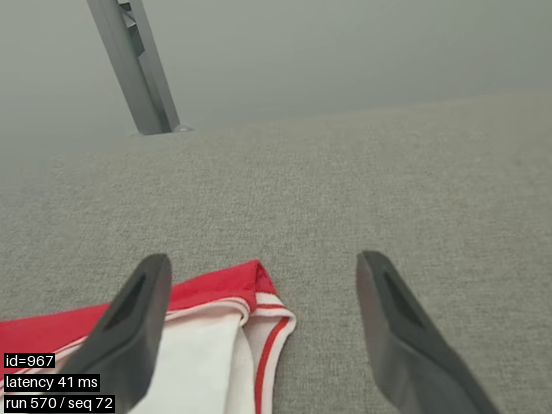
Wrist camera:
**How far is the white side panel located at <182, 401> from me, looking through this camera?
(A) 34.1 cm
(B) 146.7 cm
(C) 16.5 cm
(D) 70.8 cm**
(C)

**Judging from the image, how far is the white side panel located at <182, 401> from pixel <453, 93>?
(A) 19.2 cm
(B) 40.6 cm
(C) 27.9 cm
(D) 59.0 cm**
(D)

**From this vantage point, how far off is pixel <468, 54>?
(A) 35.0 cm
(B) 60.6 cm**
(B)

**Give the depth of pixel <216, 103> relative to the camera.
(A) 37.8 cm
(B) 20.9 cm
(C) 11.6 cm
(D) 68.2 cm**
(D)

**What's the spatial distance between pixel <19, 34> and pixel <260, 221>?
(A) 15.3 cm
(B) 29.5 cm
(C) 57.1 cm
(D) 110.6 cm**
(C)

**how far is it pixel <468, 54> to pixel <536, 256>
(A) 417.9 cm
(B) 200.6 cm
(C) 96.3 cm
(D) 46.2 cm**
(D)

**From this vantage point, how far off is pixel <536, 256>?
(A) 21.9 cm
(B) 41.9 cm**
(A)

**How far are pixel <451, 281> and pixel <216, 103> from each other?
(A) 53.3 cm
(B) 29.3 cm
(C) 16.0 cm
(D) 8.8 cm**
(A)

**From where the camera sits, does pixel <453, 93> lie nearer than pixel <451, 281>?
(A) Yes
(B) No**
(B)

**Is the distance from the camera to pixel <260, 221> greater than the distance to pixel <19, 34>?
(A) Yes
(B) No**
(B)

